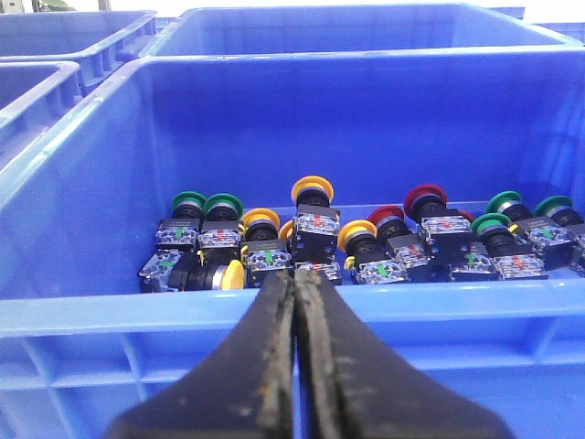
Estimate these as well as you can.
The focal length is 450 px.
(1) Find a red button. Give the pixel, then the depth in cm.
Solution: 425,198, 39.3 cm
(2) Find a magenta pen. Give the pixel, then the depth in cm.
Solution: No magenta pen in view
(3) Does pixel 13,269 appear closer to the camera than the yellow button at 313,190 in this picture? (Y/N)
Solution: Y
